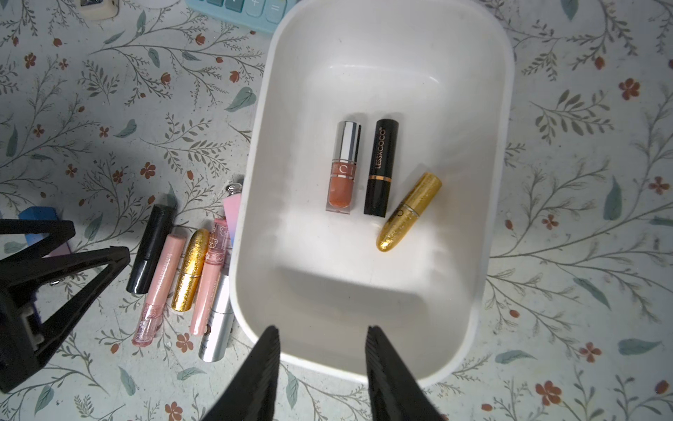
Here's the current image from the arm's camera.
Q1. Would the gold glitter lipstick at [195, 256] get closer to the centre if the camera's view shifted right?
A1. no

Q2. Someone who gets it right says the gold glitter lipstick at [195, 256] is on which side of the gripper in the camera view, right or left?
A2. left

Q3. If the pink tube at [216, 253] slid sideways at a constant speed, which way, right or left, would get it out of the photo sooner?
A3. left

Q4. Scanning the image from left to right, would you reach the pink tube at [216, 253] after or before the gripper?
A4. before

